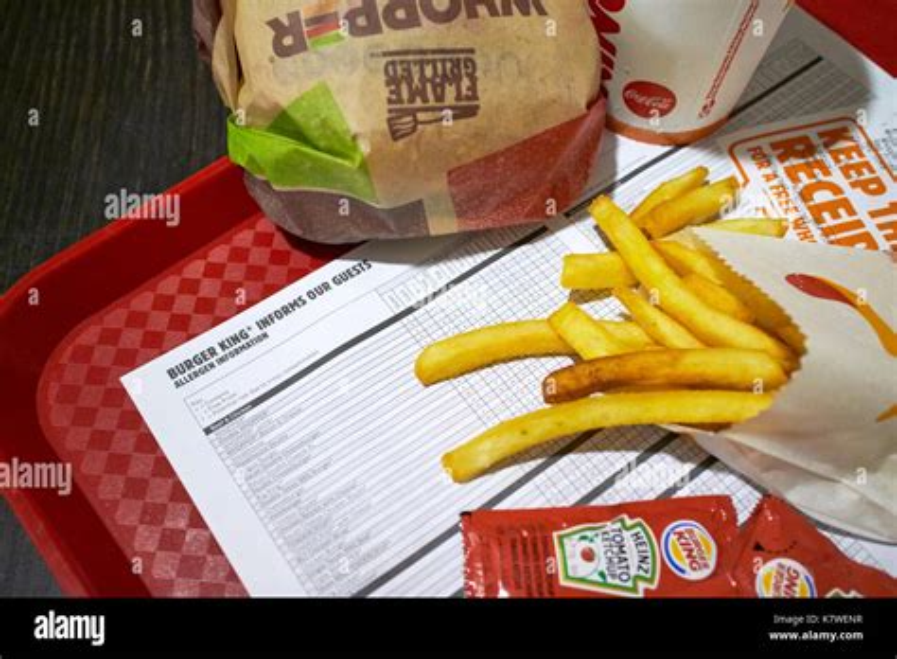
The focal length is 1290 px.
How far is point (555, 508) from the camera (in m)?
0.349
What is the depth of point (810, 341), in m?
0.325
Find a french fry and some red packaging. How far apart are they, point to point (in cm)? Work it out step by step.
French fry: at (595, 421), depth ≈ 33.4 cm
Red packaging: at (602, 550), depth ≈ 34.0 cm
Difference across the image ≈ 3.4 cm
Depth difference = 34.0 - 33.4 = 0.6 cm
Total distance = sqrt(difference across the image^2 + depth difference^2) = sqrt(3.4^2 + 0.6^2) = 3.5 cm
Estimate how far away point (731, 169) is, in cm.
41.0
